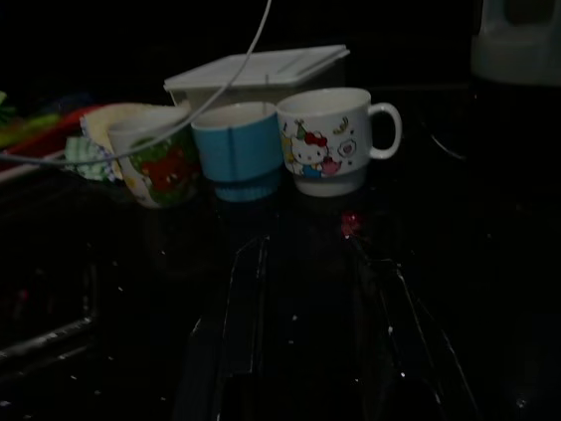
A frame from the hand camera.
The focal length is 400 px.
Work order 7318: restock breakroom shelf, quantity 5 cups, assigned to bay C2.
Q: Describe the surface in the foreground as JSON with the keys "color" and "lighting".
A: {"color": "black", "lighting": "dim"}
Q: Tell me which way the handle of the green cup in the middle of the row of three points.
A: The middle cup is blue, not green, and no handle can be seen on it.
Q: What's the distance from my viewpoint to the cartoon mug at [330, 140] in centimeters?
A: ~33.5 cm
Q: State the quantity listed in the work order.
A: The work order lists a quantity of 5 cups.
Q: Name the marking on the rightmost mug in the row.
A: A Hello Kitty cartoon design
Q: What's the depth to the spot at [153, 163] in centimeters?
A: ~38.1 cm
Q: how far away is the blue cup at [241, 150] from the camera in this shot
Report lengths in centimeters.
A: ~36.2 cm
